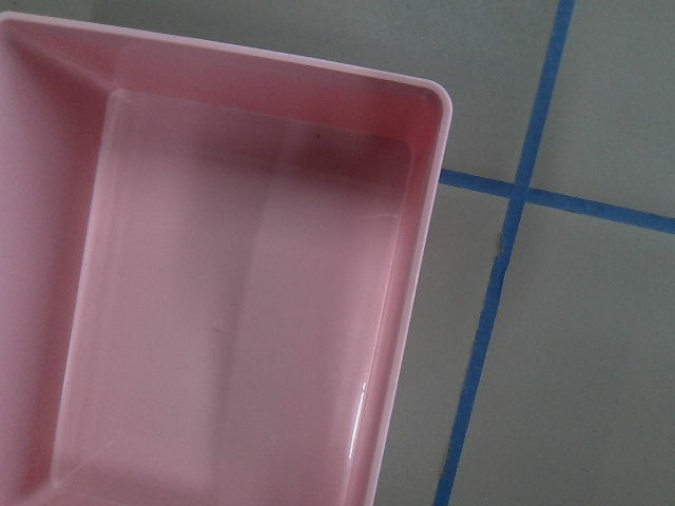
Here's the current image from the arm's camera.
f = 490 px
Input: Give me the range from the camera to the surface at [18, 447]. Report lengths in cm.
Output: 33.3 cm
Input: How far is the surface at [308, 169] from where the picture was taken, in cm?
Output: 34.2 cm
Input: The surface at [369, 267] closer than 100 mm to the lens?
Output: no
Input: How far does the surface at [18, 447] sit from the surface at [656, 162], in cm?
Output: 47.4 cm
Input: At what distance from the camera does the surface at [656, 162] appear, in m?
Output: 0.324 m
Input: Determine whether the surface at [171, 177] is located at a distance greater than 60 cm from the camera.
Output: no
